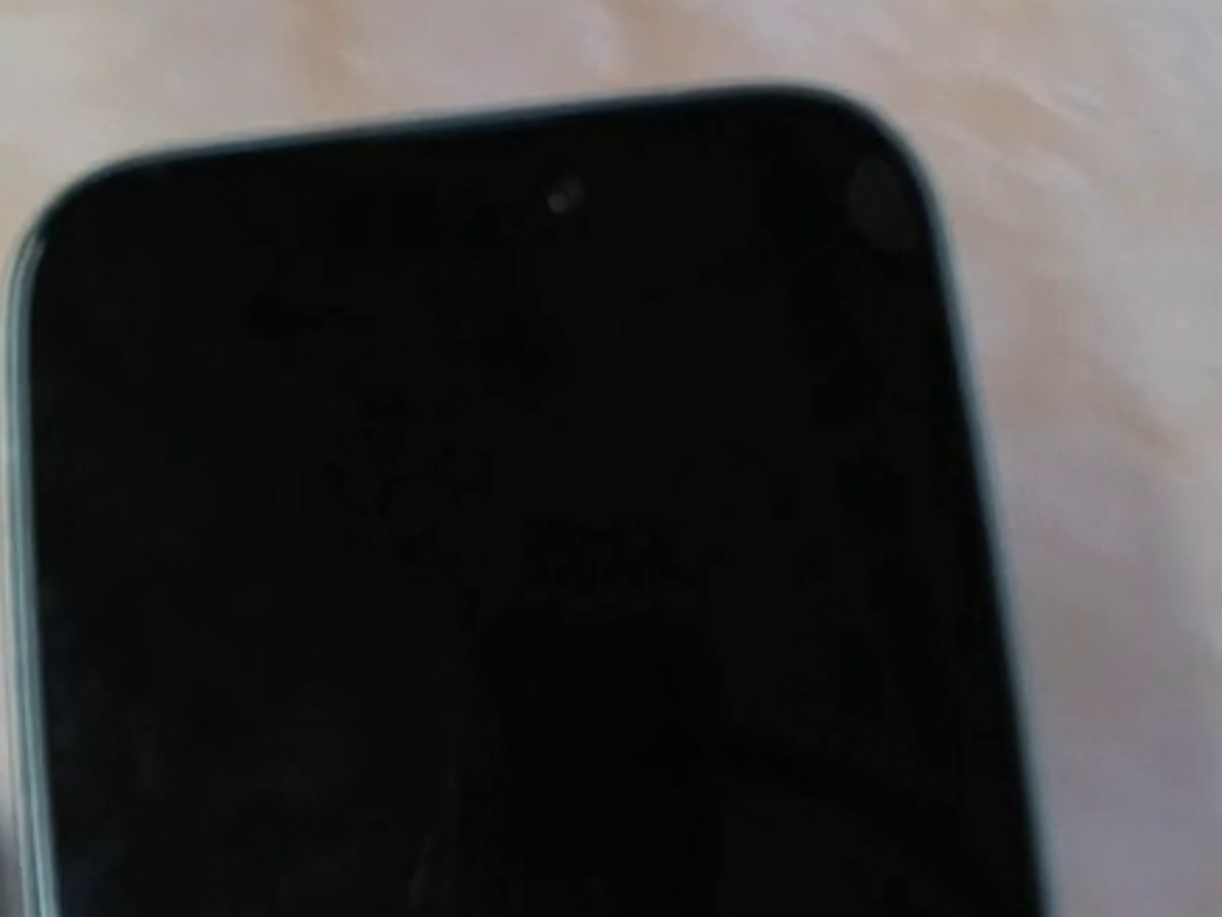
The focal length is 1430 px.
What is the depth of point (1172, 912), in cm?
18.4
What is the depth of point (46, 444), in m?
0.101
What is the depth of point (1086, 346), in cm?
21.8
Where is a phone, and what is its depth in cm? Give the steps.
Position in the image: (517, 671)
Edge pixels: (15, 611), (992, 568)
Size in pixels = sqrt((992 - 15)^2 + (611 - 568)^2) = 978 px
True size: about 7.0 cm
Depth = focal length * true size / size in pixels = 1430 * 7.0 / 978 = 10.2 cm
